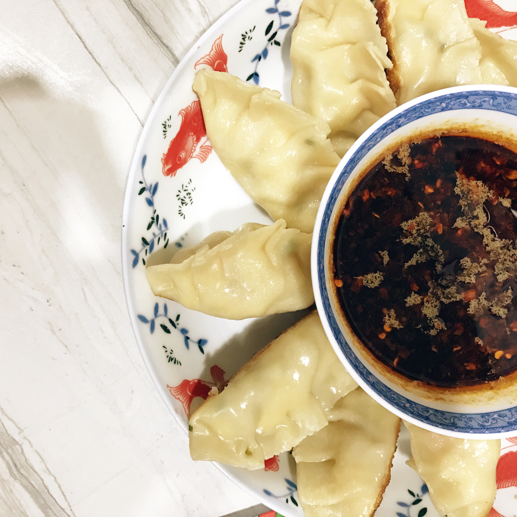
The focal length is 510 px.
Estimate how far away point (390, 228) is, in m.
0.161
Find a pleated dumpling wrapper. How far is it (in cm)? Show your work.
Location: (272, 399)
Endpoints: (193, 458), (331, 349)
Apparent size = √((331 - 193)² + (458 - 349)²) = 176 px
True size ≈ 6.0 cm
Depth = focal length · true size / apparent size = 510 · 6.0 / 176 = 17.4 cm
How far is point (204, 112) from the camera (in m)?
0.172
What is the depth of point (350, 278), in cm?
16.0
